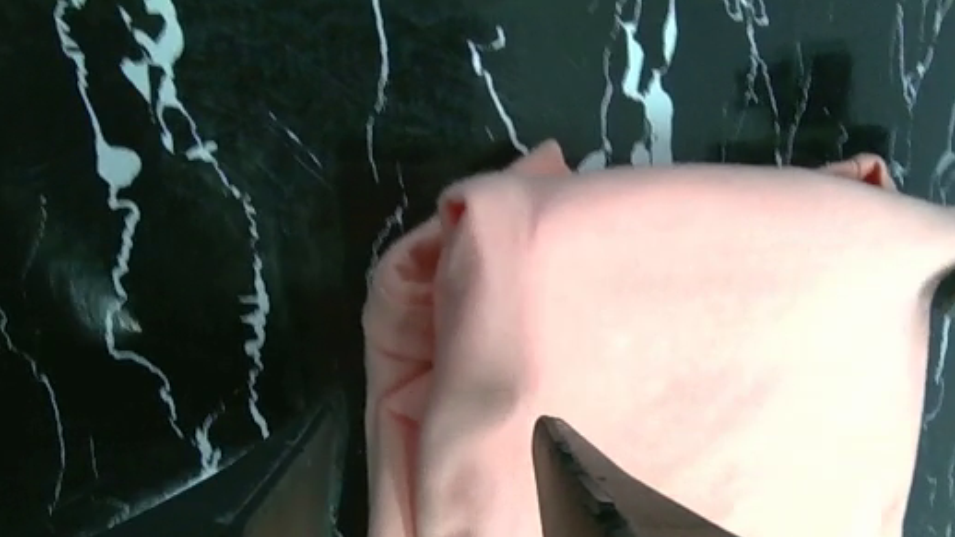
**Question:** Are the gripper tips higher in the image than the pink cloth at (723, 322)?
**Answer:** No.

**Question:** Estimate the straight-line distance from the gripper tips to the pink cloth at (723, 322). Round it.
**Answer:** Approximately 3 inches.

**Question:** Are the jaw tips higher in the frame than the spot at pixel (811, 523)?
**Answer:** Yes.

